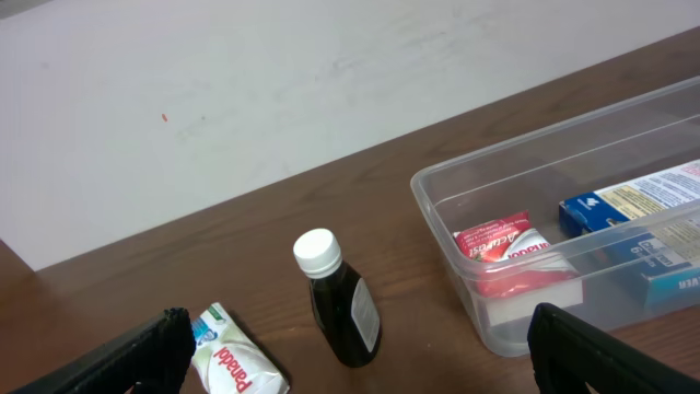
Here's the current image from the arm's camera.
**Question:** How wide is the white cap near <317, 247>, so I know how far to open the claw, in cm?
**Answer:** I'd put it at 2.9 cm.

**Question:** Tell me the distance from the camera to the dark bottle near <343, 306>. Use cm.
**Answer:** 25.1 cm, roughly.

**Question:** Report the point-to-point distance between the dark bottle near <343, 306> and the white packet near <236, 371>. Use cm.
**Answer:** Just about 10.3 cm.

**Question:** How wide is the dark bottle near <343, 306> where the fingers would close on it, in cm?
**Answer:** Somewhere near 4.4 cm.

